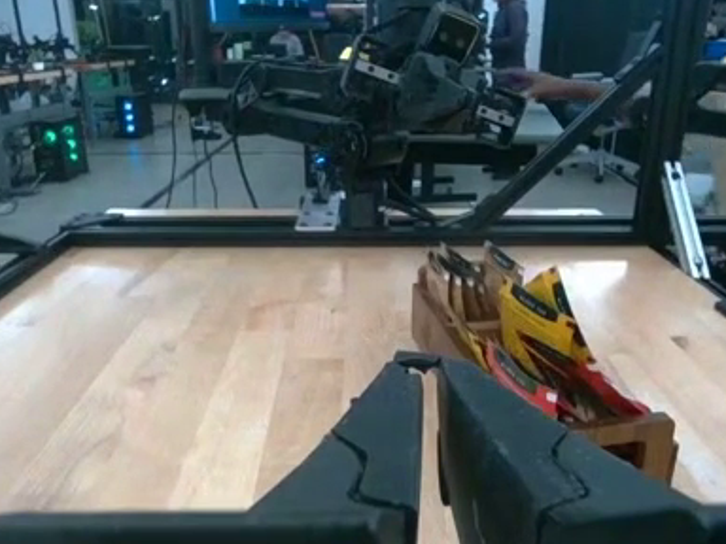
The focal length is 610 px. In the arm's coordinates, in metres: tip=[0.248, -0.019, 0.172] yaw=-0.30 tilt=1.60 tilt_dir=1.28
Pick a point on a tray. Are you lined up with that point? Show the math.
Tray: at (645, 429)
Where the gripper would land if lowered straight down: below the picture
Gap right in the picture ~ 0.131 m
Gap up in the picture ~ 0.169 m
Picture right, in the arm's axes = (cos(yaw), sin(yaw)) = (cos(-0.30), sin(-0.30)) = (0.955, -0.296)
Picture up, in the arm's axes = (-sin(yaw), cos(yaw)) = (0.296, 0.955)
Move = gap right * picture right + gap up * picture up = 0.131 * (0.955, -0.296) + 0.169 * (0.296, 0.955) = (0.175, 0.123) m
New position = tip + move = (0.248, -0.019) + (0.175, 0.123) = (0.423, 0.104) m
Length of the move = sqrt(0.175**2 + 0.123**2) = 0.214 m
Lined up (within 0.02 m)? 0.214 >= 0.02, so no
